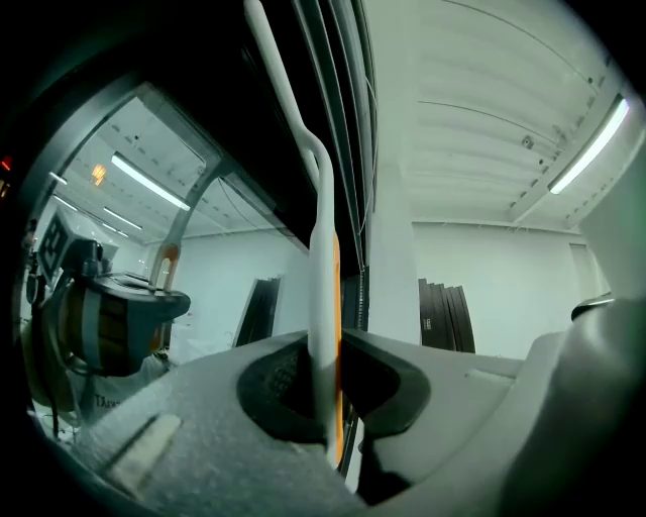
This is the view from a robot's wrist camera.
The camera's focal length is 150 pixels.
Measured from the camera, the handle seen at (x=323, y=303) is 8.4 centimetres away.
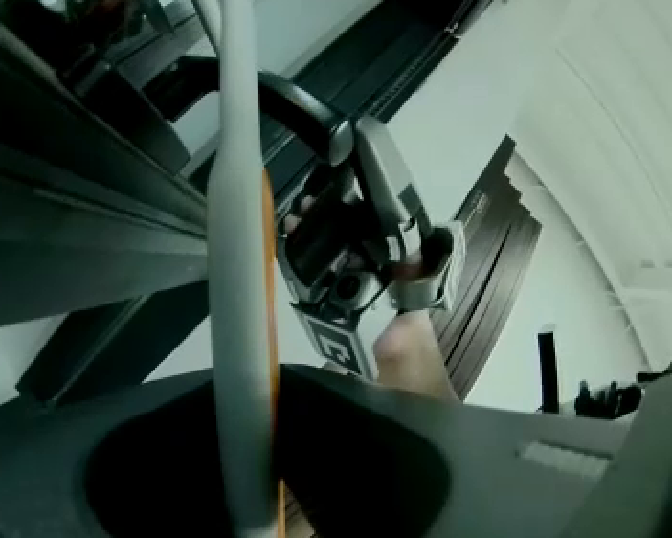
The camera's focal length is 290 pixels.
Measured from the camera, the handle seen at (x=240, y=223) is 7.3 centimetres away.
